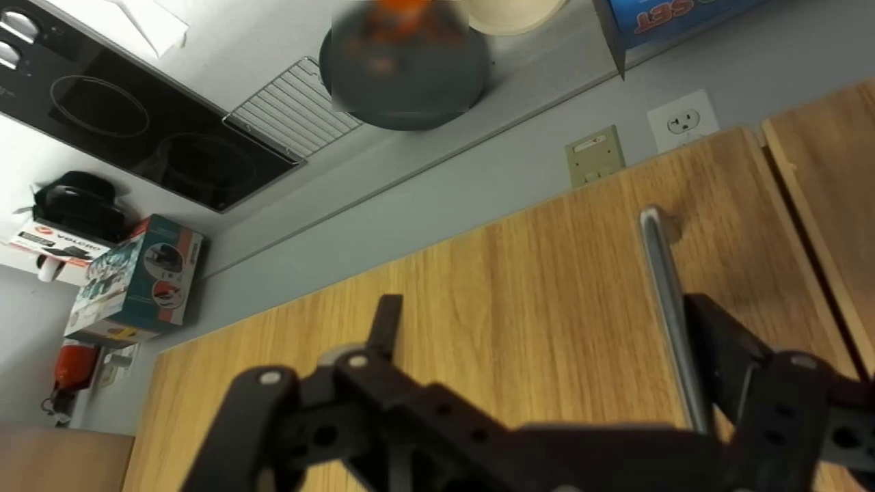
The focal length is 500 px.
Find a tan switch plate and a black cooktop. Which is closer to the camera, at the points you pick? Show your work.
Tan switch plate: pixel (594, 156), depth ~ 65.6 cm
Black cooktop: pixel (137, 116), depth ~ 88.9 cm
Compare the depths: 65.6 < 88.9
Closer: tan switch plate
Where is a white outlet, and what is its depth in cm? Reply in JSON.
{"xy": [683, 123], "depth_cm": 59.1}
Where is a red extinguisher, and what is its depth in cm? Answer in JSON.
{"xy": [74, 365], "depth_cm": 136.8}
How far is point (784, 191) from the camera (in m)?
0.175
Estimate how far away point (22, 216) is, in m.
1.178
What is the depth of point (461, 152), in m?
0.830
